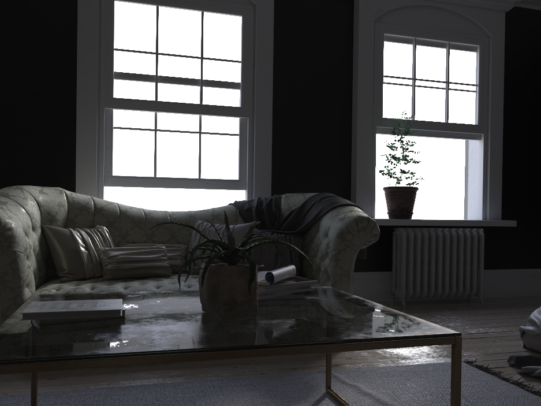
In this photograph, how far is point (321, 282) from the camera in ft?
12.5

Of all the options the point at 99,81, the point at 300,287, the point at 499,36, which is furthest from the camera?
the point at 499,36

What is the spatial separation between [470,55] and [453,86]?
434mm

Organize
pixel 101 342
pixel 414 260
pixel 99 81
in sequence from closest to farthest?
pixel 101 342 → pixel 99 81 → pixel 414 260

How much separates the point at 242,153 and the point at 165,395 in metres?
2.97

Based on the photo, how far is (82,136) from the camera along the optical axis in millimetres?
4666

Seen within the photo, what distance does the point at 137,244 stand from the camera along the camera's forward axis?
4120mm

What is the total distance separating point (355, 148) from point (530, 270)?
275cm

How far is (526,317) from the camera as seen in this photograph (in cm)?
482

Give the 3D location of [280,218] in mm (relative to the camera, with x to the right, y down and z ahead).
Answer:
(91, 132, 4470)

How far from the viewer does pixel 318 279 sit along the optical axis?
3.95 meters

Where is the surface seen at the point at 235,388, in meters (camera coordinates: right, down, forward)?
(-0.19, 0.99, 2.71)

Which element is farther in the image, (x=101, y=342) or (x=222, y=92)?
(x=222, y=92)

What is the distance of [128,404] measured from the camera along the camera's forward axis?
2.46m

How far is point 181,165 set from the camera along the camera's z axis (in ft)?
16.5

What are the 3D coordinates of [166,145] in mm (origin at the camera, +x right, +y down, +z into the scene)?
(-1005, -558, 4978)

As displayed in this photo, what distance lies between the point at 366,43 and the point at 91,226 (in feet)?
11.1

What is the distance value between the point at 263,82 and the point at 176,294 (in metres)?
3.26

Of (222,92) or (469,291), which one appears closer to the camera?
(222,92)

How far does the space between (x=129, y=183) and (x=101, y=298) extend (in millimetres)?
2763

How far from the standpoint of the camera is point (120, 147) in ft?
15.9

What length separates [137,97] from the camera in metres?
4.86

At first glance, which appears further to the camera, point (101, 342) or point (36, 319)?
point (36, 319)
